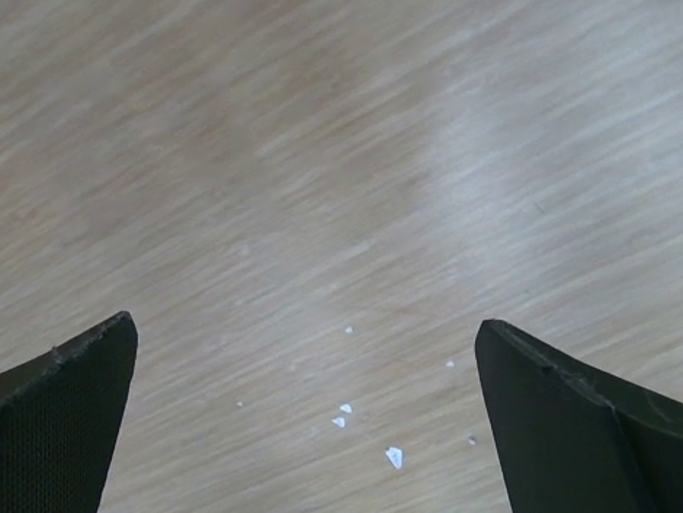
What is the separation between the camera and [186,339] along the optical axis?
0.320 meters

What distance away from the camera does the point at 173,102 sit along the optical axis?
27.4 centimetres

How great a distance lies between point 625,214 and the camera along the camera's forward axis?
0.938 feet

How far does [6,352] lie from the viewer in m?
0.328

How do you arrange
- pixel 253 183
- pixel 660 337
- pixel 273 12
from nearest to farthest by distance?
pixel 273 12 < pixel 253 183 < pixel 660 337

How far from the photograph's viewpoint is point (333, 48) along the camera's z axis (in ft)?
0.863

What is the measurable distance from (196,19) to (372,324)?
17.7 centimetres

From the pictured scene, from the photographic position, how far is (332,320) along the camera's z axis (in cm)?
31.3

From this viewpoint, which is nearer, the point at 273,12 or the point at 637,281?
the point at 273,12

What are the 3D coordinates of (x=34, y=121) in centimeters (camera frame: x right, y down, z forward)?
(-15.4, -6.8, 28.0)

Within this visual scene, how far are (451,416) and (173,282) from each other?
6.90 inches

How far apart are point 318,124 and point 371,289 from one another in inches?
3.58

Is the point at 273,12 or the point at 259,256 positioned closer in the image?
the point at 273,12

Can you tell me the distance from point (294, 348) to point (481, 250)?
0.377 feet

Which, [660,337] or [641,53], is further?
[660,337]

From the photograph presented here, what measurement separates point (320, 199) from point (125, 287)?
11.9cm

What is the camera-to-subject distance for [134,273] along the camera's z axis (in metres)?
0.307

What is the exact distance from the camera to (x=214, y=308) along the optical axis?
1.027 ft

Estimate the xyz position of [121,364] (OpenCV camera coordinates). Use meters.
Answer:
(-0.054, 0.026, 0.137)

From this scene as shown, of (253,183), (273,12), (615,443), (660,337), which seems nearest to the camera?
(615,443)

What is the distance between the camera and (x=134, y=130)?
0.917 feet

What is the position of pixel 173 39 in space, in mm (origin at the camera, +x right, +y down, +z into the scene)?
(-79, -101, 264)

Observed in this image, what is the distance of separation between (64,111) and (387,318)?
0.644 feet
